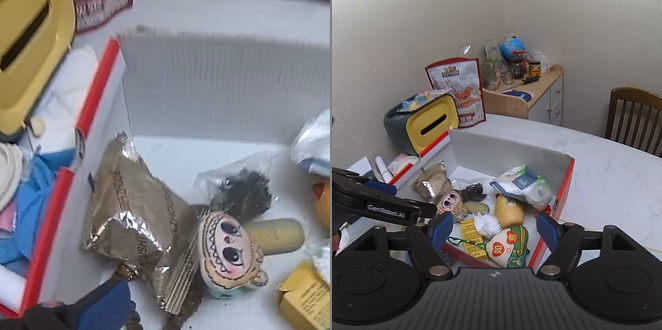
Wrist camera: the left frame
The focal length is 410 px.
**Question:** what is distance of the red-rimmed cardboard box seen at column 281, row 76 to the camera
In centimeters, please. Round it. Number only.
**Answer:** 30

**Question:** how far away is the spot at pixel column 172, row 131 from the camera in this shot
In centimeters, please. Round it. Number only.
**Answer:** 36

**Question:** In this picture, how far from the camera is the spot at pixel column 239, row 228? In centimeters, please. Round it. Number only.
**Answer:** 26

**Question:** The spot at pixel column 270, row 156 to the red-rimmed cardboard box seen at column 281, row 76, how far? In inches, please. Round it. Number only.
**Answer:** 3

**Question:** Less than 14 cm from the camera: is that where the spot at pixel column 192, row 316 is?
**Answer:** No

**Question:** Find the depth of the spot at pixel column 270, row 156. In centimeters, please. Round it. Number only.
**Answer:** 35

